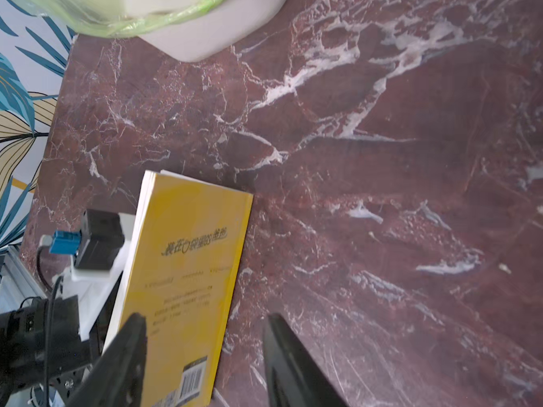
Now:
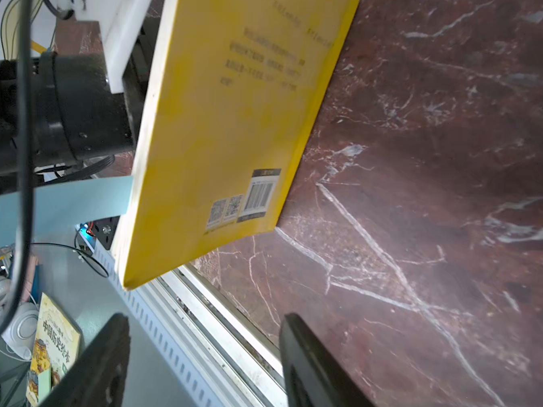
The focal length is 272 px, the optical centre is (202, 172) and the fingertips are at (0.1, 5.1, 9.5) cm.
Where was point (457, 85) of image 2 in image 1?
[326, 311]
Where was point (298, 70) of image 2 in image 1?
[208, 292]
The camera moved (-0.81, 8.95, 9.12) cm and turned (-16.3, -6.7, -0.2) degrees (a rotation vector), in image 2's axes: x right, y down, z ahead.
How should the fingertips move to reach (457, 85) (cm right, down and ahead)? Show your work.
Match in image 1: (326, 311)
Lens distortion: small, but non-square pixels can throw off triangulation
Depth ≈ 15.2 cm
Right of the camera ≈ 14.3 cm
Down from the camera ≈ -4.5 cm
From the fingertips = (right, down, depth) − fingertips = (14.3, -4.5, 15.2) − (0.1, 5.1, 9.5) = (14.2, -9.6, 5.7) cm
If I closed now, would that point be between the fingertips? no
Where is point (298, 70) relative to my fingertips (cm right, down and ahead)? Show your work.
Match in image 1: (208, 292)
Lens distortion: small, but non-square pixels can throw off triangulation
Depth ≈ 16.6 cm
Right of the camera ≈ 5.8 cm
Down from the camera ≈ -5.8 cm
From the fingertips = (right, down, depth) − fingertips = (5.8, -5.8, 16.6) − (0.1, 5.1, 9.5) = (5.7, -10.9, 7.1) cm
If I closed now, would that point be between the fingertips? no
